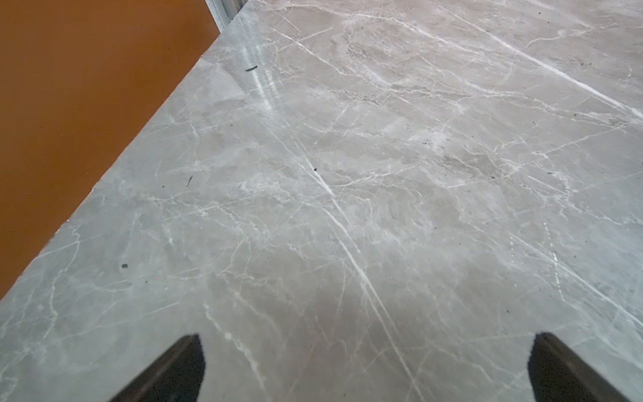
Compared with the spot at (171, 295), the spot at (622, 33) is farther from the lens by 3.4 cm.
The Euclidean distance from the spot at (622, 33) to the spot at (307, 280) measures 31.9 cm.
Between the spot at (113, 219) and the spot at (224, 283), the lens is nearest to the spot at (224, 283).
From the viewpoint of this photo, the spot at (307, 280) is 19.4 cm away.
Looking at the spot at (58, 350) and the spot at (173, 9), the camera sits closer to the spot at (58, 350).
